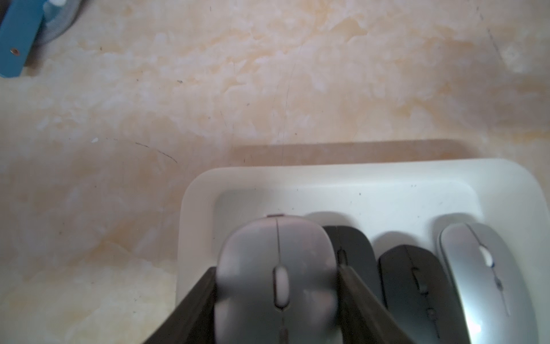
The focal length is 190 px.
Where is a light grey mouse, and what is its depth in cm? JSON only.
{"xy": [276, 305], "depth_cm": 7.3}
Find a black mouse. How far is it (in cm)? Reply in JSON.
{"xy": [422, 305], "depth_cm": 13.8}
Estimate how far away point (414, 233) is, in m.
0.175
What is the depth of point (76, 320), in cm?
15.9
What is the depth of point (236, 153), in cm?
19.1
